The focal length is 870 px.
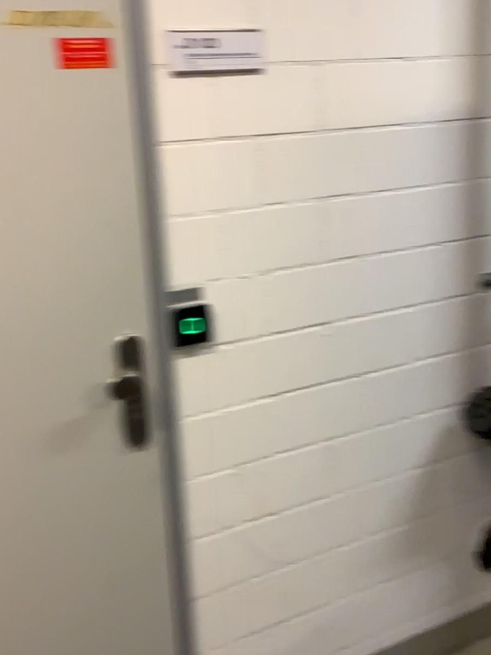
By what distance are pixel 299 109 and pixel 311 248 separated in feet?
1.00

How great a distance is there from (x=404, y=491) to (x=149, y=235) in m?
1.00

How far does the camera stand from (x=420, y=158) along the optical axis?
207cm

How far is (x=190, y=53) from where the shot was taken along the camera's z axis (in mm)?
1733

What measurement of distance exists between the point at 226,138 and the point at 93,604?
1027 millimetres

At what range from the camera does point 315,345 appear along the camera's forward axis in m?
2.03

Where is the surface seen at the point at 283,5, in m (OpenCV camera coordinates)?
(0.08, -0.68, 1.82)

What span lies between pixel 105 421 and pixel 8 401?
0.69 ft

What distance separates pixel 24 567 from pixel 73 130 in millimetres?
874

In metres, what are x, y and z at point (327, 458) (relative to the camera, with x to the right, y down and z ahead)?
(0.20, 0.32, 2.11)

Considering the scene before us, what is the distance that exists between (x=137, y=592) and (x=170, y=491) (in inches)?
9.3

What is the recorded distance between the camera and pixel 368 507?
2206mm

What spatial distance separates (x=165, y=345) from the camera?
1827 mm

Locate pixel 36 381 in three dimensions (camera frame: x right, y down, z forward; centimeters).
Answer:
(-41, 11, 169)

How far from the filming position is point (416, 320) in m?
2.16

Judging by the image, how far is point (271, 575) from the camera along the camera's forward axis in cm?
209

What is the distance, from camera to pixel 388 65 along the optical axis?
1979mm

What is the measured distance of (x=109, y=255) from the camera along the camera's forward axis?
1719mm
